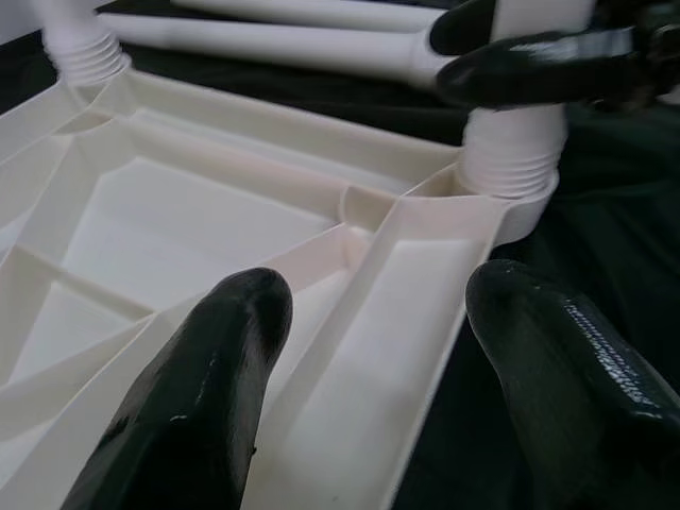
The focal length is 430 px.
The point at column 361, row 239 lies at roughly 240 millimeters from the camera.
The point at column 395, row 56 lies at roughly 340 millimeters from the camera.
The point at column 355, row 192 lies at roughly 248 millimeters from the camera.
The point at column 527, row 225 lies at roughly 233 millimeters from the camera.
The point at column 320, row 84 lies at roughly 367 millimeters from the camera.
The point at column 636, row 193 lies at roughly 272 millimeters from the camera.
